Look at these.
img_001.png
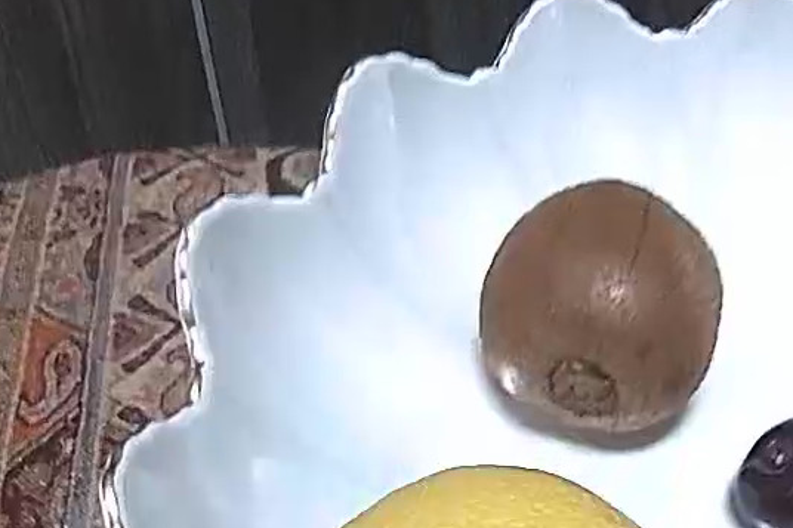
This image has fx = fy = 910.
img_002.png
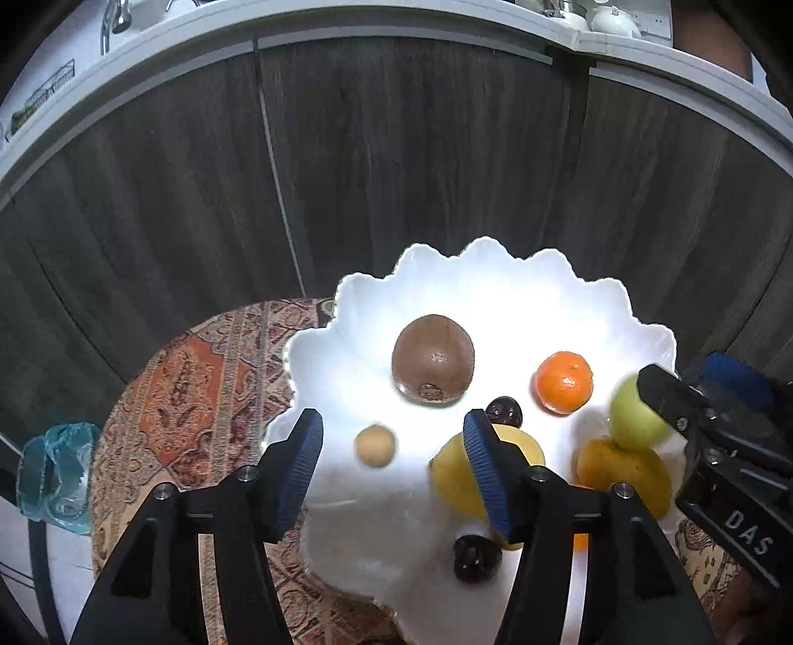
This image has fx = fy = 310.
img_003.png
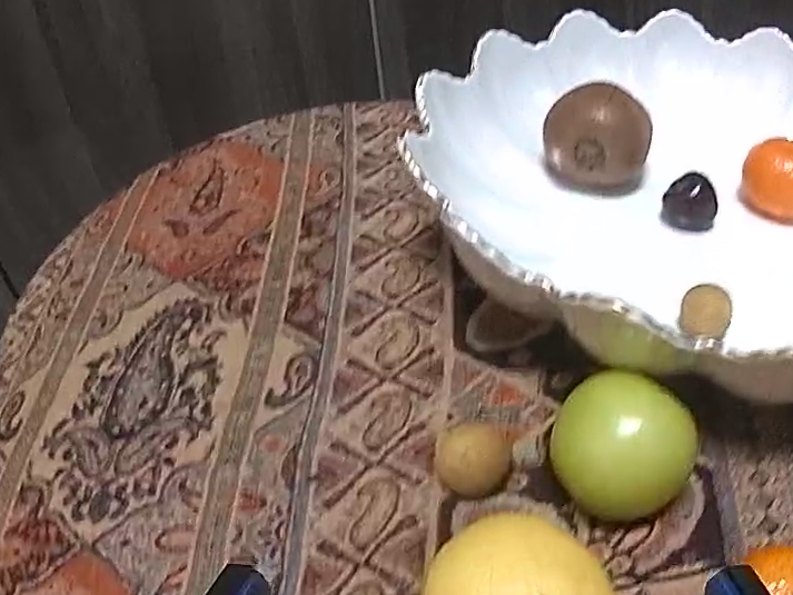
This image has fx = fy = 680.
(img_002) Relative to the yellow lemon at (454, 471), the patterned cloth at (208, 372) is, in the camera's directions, 197 millimetres to the left, 35 millimetres up and 97 millimetres forward.
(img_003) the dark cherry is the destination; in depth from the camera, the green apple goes farther
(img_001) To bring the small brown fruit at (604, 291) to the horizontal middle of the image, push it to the left.
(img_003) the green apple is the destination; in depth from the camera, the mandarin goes closer
